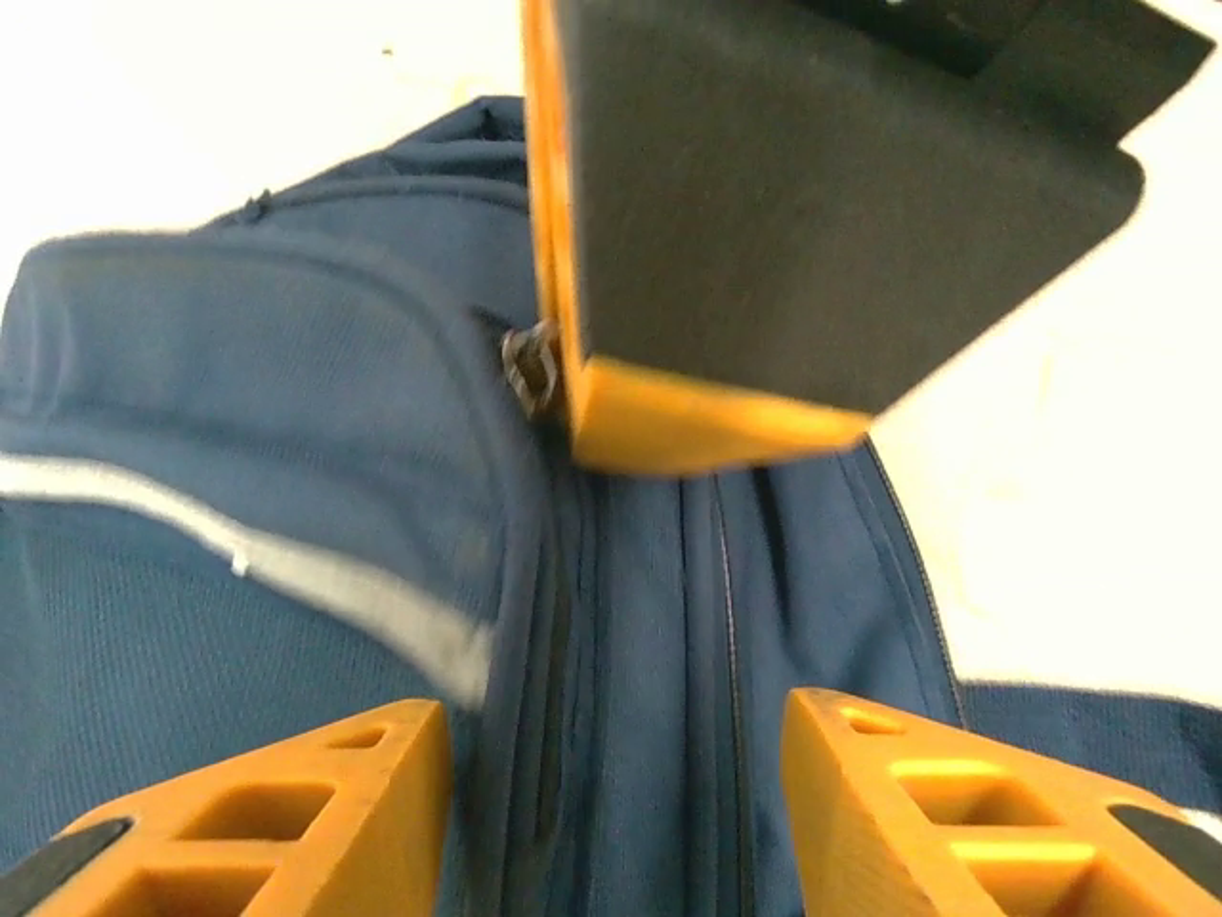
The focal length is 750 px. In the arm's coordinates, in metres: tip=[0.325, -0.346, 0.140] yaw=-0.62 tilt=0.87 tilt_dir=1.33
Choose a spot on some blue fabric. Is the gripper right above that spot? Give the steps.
Blue fabric: at (629, 629)
Where the gripper would land: (711, 730)
Error right in the picture ≈ -0.010 m
Error up in the picture ≈ 0.016 m
Picture right, in the arm's axes = (cos(yaw), sin(yaw)) = (cos(-0.62), sin(-0.62)) = (0.814, -0.581)
Picture up, in the arm's axes = (-sin(yaw), cos(yaw)) = (0.581, 0.814)
Move = error right × picture right + error up × picture up = -0.010 × (0.814, -0.581) + 0.016 × (0.581, 0.814) = (0.001, 0.019) m
Target = tip + move = (0.325, -0.346) + (0.001, 0.019) = (0.326, -0.327) m
Length of the move = √(0.001² + 0.019²) = 0.019 m
Lined up (within 0.02 m)? 0.019 < 0.02, so yes
